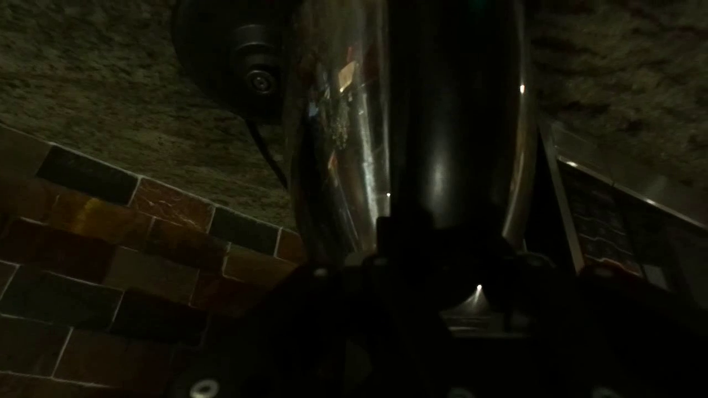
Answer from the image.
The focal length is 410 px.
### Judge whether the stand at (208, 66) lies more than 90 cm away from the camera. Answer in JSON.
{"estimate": false}

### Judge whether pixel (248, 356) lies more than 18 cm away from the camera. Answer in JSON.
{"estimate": false}

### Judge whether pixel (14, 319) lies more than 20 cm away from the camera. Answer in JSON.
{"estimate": true}

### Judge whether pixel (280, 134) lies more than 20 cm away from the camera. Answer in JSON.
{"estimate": true}

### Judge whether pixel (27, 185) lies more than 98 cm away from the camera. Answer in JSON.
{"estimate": false}

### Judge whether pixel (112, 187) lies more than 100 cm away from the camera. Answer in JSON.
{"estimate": false}

